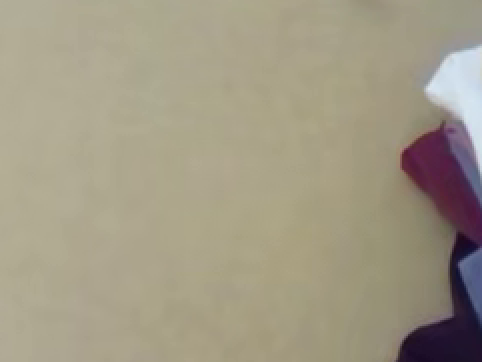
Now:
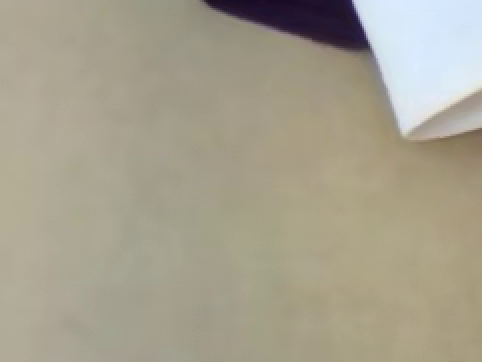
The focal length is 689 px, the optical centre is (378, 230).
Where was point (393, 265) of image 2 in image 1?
out of view
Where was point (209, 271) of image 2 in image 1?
out of view
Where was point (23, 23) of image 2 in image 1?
[209, 334]
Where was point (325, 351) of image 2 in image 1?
out of view
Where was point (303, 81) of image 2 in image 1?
out of view
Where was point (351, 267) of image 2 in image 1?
out of view
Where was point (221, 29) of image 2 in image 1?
out of view
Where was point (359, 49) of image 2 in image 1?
out of view
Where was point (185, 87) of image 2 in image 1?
out of view
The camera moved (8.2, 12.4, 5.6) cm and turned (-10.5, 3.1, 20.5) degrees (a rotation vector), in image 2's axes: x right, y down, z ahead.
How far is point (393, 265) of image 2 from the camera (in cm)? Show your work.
Match in image 1: out of view, so can't triangulate
Depth ≈ 27.2 cm
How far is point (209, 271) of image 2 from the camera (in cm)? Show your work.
Match in image 1: out of view, so can't triangulate
Depth ≈ 26.4 cm
